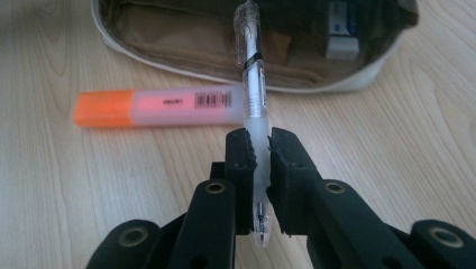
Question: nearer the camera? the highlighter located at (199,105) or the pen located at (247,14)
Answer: the pen

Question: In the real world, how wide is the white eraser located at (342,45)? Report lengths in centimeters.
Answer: 1.8 cm

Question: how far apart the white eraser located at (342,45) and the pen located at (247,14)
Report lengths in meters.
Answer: 0.065 m

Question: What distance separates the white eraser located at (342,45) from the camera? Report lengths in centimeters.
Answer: 15.0 cm

